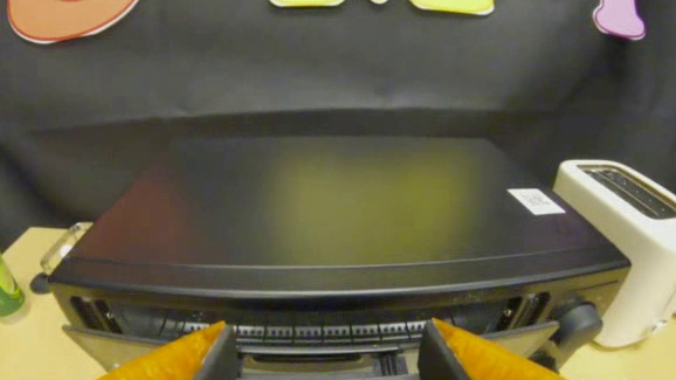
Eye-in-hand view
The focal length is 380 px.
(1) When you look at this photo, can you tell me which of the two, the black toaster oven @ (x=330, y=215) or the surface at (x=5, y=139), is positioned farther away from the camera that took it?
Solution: The surface at (x=5, y=139).
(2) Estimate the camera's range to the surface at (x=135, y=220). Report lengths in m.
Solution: 0.201 m.
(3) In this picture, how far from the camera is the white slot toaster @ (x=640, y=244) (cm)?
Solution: 25.3 cm.
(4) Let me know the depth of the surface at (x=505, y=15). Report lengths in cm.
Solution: 49.6 cm.
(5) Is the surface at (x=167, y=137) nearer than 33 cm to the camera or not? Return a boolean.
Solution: False
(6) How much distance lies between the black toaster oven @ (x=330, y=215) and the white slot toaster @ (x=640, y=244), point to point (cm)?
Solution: 27.2 cm.
